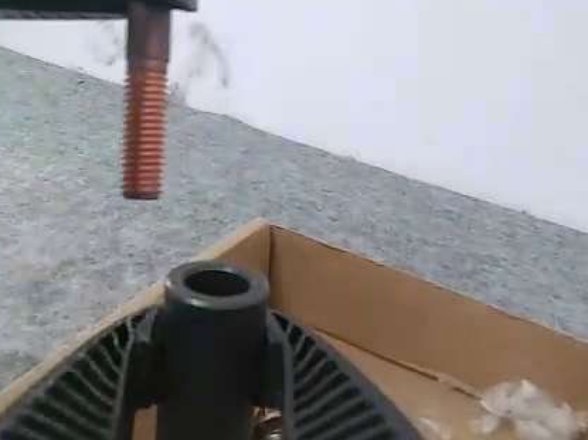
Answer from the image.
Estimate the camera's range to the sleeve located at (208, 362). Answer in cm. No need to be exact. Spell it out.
Eleven centimetres.
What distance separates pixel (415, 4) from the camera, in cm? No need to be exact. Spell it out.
Thirty-nine centimetres.
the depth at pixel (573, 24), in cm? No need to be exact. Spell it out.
Thirty-six centimetres.
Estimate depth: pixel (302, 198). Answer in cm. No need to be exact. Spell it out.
Thirty-seven centimetres.
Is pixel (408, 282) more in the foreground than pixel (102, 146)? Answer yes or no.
Yes.
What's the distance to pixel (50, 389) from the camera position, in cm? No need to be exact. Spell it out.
Nine centimetres.
